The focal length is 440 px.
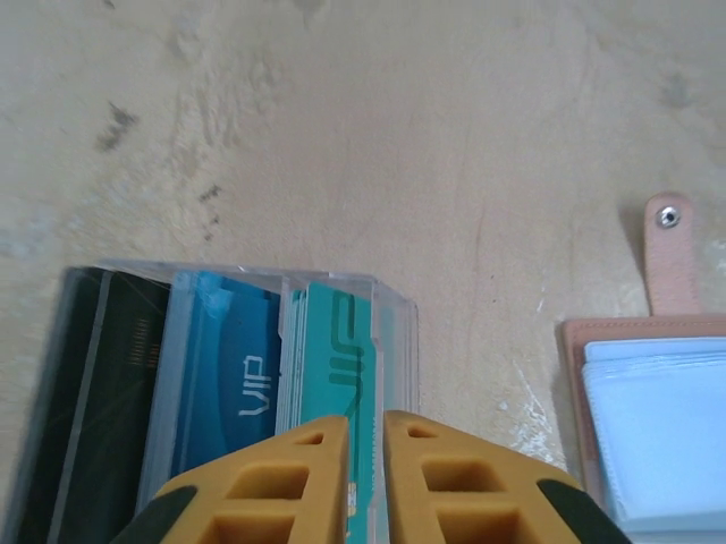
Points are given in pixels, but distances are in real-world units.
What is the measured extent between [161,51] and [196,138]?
0.233 feet

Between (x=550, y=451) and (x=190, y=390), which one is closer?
(x=190, y=390)

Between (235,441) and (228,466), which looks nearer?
(228,466)

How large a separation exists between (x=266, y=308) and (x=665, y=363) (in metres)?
0.164

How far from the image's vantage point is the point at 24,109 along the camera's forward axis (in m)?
0.260

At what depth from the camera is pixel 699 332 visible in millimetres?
191

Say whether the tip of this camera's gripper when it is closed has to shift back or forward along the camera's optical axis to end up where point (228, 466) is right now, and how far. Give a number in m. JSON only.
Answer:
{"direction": "back", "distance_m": 0.024}

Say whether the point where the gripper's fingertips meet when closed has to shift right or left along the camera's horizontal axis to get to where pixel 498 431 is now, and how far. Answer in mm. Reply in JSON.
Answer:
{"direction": "right", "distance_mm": 59}

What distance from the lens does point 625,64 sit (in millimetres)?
244

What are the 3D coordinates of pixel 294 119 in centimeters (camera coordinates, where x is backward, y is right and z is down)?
(-24.6, -3.6, -8.3)

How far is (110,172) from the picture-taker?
0.796 ft

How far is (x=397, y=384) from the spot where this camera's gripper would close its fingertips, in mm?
104

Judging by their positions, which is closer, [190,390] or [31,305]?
[190,390]

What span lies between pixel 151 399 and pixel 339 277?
10.2 centimetres

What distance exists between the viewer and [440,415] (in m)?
0.192

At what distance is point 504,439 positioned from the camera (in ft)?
0.615

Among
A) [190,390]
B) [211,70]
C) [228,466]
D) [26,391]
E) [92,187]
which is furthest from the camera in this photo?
[211,70]

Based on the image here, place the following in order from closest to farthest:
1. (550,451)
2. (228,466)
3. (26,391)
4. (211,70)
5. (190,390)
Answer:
(228,466), (190,390), (550,451), (26,391), (211,70)

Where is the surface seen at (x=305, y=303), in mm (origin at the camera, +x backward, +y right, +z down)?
(-160, -19, 12)

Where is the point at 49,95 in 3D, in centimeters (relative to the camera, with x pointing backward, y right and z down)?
(-26.3, -18.6, -10.4)

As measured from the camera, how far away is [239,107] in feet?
0.823

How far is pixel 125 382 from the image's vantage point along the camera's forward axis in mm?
133

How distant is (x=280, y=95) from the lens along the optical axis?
0.252 metres

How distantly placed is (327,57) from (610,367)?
8.65 inches

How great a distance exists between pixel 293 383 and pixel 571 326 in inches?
5.03

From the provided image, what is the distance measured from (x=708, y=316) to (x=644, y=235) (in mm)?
45

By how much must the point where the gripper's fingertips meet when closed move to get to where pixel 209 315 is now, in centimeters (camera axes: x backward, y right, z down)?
(-5.6, -5.1, -1.9)
